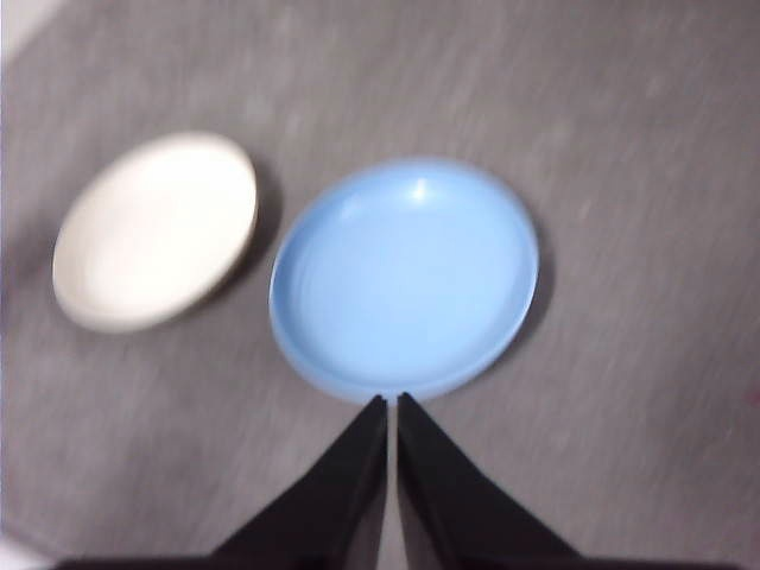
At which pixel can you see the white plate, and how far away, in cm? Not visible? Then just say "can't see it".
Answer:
154,228, 49.7 cm
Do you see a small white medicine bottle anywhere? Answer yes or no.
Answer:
no
